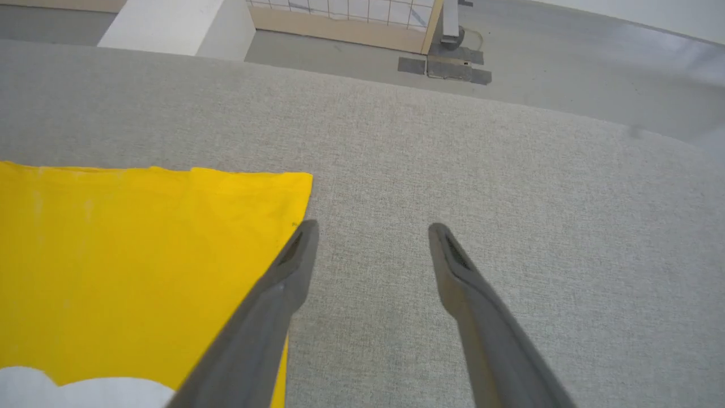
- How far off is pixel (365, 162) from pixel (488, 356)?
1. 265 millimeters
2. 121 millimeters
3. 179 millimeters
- 3
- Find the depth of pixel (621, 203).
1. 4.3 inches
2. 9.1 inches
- 2
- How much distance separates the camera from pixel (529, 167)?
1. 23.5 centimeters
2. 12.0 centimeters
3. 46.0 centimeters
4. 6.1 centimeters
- 1
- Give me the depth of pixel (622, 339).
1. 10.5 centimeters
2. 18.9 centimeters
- 2
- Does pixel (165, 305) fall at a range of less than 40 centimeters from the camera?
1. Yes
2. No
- 1
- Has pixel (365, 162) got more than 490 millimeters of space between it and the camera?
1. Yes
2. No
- 2
